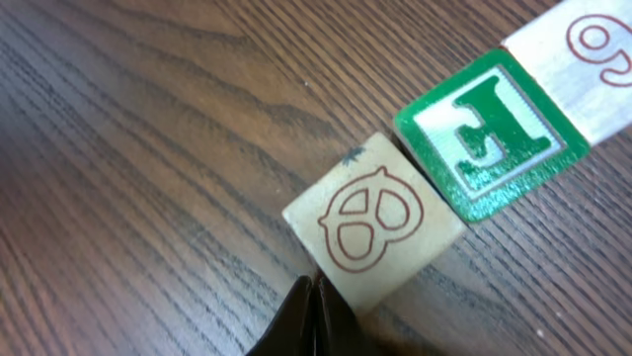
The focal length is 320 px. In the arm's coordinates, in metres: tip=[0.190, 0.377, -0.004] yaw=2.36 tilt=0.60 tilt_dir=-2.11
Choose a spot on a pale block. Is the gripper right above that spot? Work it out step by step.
Pale block: at (571, 47)
Going straight down, the gripper lands at: (315, 290)
Gap right in the image ≈ 0.060 m
Gap up in the image ≈ 0.058 m
Image right, in the arm's axes = (cos(yaw), sin(yaw)) = (cos(2.36), sin(2.36)) = (-0.710, 0.704)
Image up, in the arm's axes = (-sin(yaw), cos(yaw)) = (-0.704, -0.710)
Move = gap right × image right + gap up × image up = 0.060 × (-0.710, 0.704) + 0.058 × (-0.704, -0.710) = (-0.083, 0.001) m
Target = tip + move = (0.190, 0.377) + (-0.083, 0.001) = (0.107, 0.378) m
Length of the move = √((-0.083)² + 0.001²) = 0.083 m
Lined up (within 0.02 m)? 0.083 ≥ 0.02, so no
